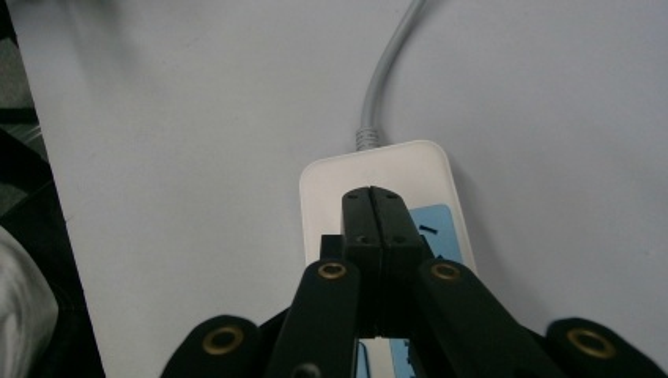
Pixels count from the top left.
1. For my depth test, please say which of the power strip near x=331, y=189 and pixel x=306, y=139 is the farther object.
Pixel x=306, y=139
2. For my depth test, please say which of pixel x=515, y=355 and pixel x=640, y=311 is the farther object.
Pixel x=640, y=311
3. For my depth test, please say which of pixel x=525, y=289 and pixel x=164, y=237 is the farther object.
Pixel x=164, y=237
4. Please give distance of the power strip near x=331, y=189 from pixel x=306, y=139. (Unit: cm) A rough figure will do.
~6 centimetres
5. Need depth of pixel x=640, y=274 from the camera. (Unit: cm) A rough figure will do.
~15 centimetres
